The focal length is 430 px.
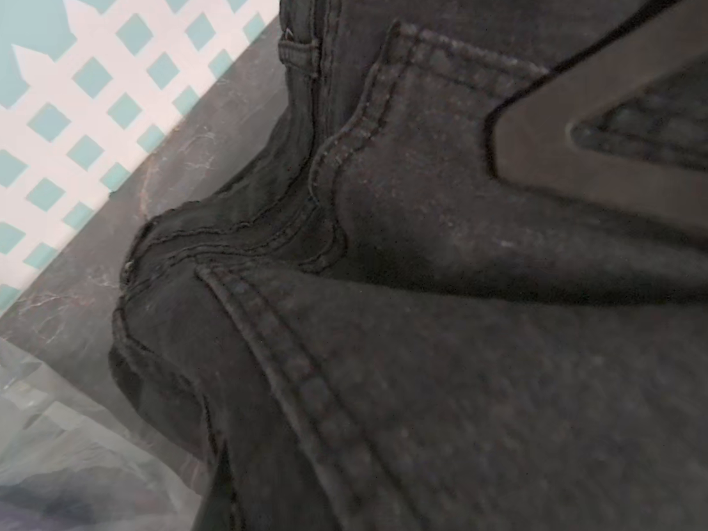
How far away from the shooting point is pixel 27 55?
0.323 metres

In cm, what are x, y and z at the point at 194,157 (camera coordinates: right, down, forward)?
(-17.2, -10.9, 43.0)

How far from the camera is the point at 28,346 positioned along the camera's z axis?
1.284 feet

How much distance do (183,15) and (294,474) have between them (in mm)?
481

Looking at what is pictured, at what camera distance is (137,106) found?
433 millimetres

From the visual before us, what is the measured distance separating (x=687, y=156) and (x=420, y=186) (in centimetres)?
4.2

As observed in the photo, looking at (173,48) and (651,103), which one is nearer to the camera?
(651,103)

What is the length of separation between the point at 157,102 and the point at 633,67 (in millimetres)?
481

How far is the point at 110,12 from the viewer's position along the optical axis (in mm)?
358

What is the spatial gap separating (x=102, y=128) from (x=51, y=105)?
58 mm

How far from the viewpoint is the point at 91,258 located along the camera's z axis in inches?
16.20

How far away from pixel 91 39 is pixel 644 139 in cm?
44.8

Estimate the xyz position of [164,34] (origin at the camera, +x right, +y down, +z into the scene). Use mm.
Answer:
(-202, -232, 412)

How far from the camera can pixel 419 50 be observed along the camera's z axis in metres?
0.100

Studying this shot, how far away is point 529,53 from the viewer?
0.302ft

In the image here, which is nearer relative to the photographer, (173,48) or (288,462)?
(288,462)

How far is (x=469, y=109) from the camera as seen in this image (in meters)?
0.097

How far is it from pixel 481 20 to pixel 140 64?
43.2 cm

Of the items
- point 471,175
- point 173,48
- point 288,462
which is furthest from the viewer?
point 173,48

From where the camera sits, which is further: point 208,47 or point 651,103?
point 208,47

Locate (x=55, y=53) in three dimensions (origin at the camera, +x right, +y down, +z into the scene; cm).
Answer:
(-27.6, -18.3, 34.0)

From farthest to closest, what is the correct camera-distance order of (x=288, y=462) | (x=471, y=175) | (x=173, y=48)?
(x=173, y=48)
(x=471, y=175)
(x=288, y=462)

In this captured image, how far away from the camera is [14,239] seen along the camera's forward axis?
40.5 cm
